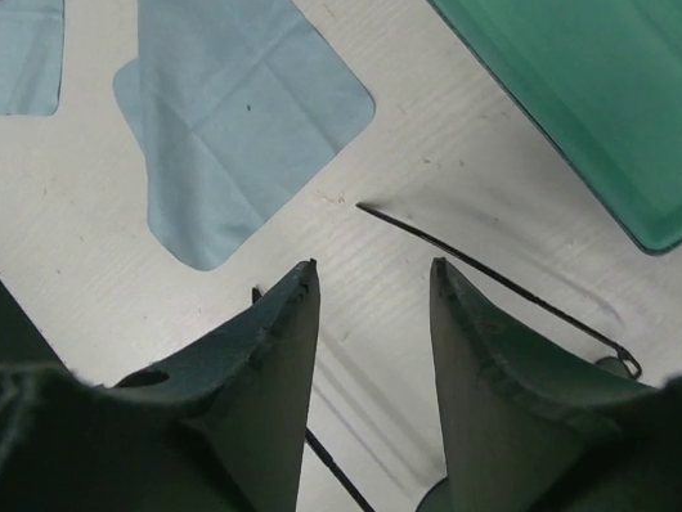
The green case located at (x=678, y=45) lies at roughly two hundred twenty-nine millimetres from the camera.
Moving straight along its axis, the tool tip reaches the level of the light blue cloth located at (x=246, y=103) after one hundred forty-two millimetres.
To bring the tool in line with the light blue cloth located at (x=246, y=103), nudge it left.
